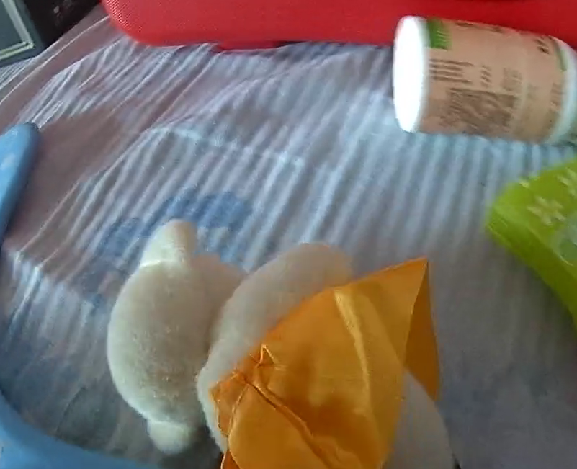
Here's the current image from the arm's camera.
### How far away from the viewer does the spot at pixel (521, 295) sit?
0.133 m.

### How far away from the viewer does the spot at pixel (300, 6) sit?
0.190 m.

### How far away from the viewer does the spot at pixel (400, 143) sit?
0.180 m.

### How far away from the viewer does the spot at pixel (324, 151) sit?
0.180 m.

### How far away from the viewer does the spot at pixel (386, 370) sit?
0.076 m.

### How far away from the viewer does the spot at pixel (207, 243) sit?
0.160 m.

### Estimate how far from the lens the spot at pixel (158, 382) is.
0.098 m.

